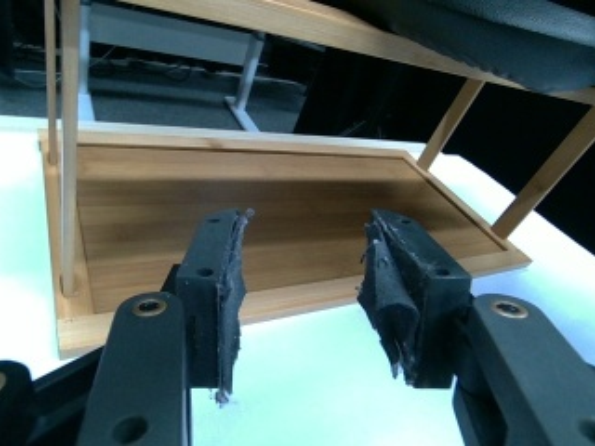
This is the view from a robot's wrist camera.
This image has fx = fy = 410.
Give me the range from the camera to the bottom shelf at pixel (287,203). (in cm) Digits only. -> 38.9
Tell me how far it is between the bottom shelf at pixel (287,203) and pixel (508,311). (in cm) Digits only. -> 32.2
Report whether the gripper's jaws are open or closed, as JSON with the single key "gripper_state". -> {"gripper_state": "open"}
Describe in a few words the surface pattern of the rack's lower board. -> Light brown wood grain
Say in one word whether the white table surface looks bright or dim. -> Bright
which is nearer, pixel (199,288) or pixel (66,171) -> pixel (199,288)
